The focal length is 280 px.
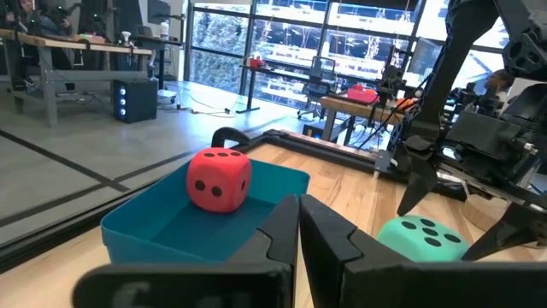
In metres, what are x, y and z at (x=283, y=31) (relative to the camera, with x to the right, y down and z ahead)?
(0.128, -1.988, 4.381)

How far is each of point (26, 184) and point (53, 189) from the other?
0.600ft

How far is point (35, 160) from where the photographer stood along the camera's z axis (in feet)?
7.090

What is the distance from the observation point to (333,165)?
716 millimetres

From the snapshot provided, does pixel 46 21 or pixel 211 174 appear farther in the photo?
pixel 46 21

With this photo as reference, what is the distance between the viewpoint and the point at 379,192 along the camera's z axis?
1.984 ft

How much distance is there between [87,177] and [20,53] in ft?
5.880

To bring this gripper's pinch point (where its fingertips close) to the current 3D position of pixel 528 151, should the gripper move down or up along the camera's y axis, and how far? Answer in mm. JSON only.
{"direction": "up", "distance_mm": 24}

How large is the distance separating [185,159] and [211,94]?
265.3 centimetres

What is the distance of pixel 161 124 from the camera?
11.506 ft

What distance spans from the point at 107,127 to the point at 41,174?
121.1 centimetres

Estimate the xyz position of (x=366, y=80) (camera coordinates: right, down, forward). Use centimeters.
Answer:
(136.8, -113.8, 415.2)

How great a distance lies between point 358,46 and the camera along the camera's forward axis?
407.3 centimetres

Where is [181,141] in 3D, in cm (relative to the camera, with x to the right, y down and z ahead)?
(-104.5, -16.7, 308.8)

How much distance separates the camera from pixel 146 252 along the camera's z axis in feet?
0.816

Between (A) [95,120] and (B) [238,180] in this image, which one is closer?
(B) [238,180]

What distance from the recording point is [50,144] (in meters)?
2.463

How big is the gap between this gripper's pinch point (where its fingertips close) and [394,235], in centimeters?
25.5

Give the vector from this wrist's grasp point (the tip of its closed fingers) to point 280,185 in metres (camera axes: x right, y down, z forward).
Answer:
(-0.001, 0.029, 0.359)

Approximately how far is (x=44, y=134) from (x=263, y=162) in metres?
3.097

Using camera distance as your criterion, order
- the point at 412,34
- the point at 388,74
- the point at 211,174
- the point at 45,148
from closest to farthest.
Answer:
the point at 211,174
the point at 388,74
the point at 45,148
the point at 412,34

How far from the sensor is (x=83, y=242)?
1.054 ft

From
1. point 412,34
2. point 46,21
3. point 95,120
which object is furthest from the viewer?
point 412,34

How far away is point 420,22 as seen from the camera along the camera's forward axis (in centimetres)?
373.4

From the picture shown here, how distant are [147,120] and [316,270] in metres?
3.893

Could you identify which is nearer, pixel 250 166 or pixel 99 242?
pixel 99 242

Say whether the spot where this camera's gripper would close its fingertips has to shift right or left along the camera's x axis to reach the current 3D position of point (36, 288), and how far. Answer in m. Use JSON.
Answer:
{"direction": "left", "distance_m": 0.235}
